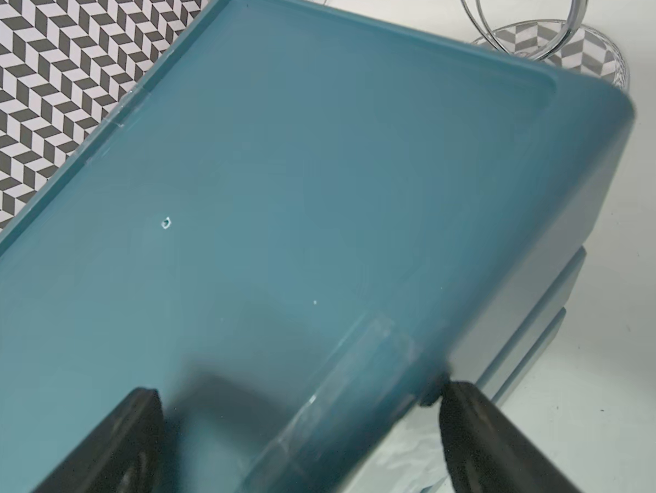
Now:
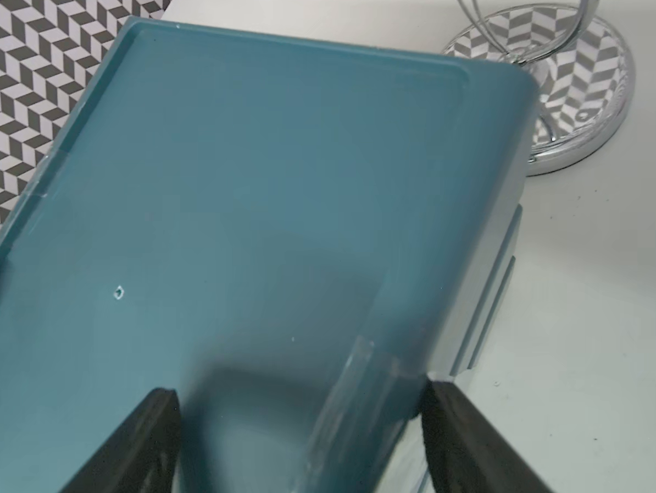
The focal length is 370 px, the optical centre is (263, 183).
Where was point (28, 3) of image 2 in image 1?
[53, 0]
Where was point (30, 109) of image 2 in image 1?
[43, 101]
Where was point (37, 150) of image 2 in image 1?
[45, 142]
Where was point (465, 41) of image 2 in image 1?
hidden
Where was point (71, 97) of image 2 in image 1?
[84, 94]
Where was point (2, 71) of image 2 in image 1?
[21, 61]
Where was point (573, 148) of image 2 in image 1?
hidden
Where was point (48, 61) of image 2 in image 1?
[65, 57]
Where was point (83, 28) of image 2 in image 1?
[102, 29]
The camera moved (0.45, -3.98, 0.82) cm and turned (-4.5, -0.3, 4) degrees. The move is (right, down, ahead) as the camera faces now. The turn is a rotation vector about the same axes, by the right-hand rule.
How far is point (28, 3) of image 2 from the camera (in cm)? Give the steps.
Match in image 1: (53, 0)
Lens distortion: small, but non-square pixels can throw off triangulation
Depth by eye ~ 58.3 cm
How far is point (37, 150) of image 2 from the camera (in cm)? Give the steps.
Match in image 1: (45, 142)
Lens distortion: small
With the camera's turn undone = (45, 142) rotated by (4.5, 0.3, -4) degrees = (42, 128)
Parallax in y = 128 - 150 = -22 px
Pixels from centre = 128 - 183 = -55 px
Depth = (focal length * move down - pixels from centre * move ahead) / parallax = (370 * (-3.98) - (-55) * 0.82) / (-22) = (-1472.6 - (-45.1)) / (-22) = -1427.5 / (-22) = 64.9 cm
